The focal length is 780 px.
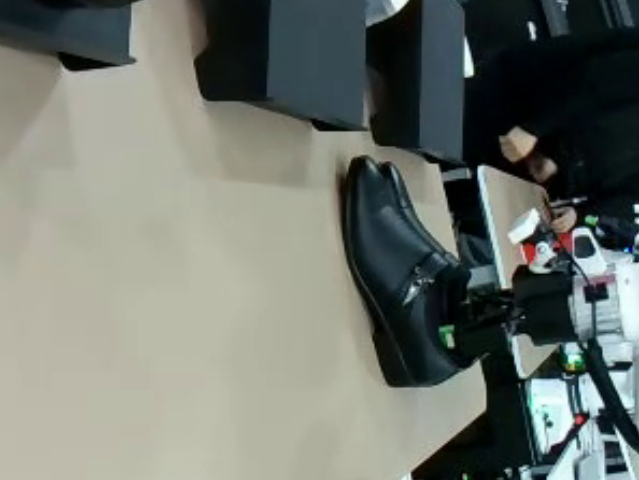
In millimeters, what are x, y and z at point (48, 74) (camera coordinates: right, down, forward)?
(-187, -117, 514)

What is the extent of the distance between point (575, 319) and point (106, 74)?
1.652ft

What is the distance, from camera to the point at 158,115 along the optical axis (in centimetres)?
64.2

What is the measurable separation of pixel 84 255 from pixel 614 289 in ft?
1.68

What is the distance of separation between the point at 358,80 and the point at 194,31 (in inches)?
7.29

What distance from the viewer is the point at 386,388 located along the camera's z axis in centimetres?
98.6

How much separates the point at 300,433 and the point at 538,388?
4.934 feet

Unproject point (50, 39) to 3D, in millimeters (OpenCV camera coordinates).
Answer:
(-152, -116, 419)

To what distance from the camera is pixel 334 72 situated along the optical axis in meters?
0.73

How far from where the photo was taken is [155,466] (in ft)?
1.70

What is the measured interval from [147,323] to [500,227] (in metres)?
1.70

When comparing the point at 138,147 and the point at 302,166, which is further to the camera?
the point at 302,166

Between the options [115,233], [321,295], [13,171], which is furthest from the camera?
[321,295]

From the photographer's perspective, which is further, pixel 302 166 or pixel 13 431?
pixel 302 166

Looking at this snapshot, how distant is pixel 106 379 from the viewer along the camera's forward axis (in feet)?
1.62

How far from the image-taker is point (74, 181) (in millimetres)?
518

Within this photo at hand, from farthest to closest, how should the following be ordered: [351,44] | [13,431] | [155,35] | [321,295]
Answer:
[321,295]
[351,44]
[155,35]
[13,431]

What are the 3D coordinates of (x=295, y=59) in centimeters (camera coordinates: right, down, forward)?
(-2.0, -15.6, 66.2)

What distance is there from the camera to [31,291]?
1.471ft

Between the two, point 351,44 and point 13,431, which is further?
point 351,44

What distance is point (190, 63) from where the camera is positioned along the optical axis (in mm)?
671

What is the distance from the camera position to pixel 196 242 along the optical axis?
25.80 inches

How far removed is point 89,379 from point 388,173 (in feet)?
1.65
